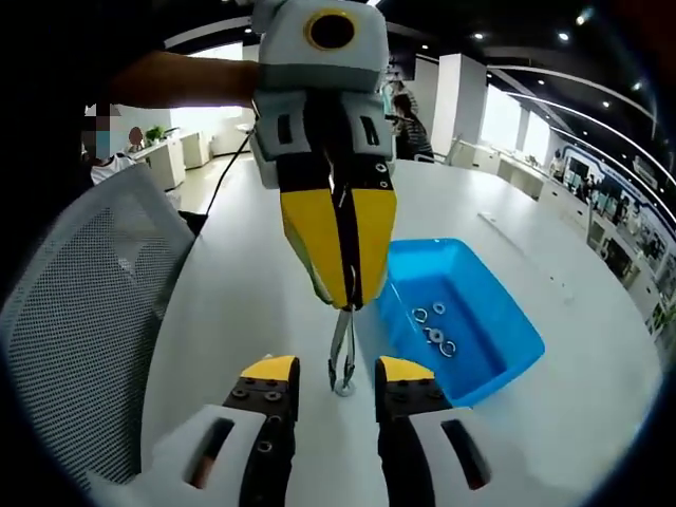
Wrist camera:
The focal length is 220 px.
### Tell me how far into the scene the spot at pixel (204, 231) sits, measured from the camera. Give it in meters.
approximately 0.315 m

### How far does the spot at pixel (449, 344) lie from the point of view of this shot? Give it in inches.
approximately 7.3 in

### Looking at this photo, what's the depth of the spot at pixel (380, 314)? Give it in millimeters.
approximately 210 mm

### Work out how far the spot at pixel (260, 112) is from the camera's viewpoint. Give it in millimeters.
approximately 98 mm

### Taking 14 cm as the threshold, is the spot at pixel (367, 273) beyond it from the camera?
no

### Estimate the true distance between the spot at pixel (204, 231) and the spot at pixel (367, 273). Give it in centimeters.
approximately 32.9 cm

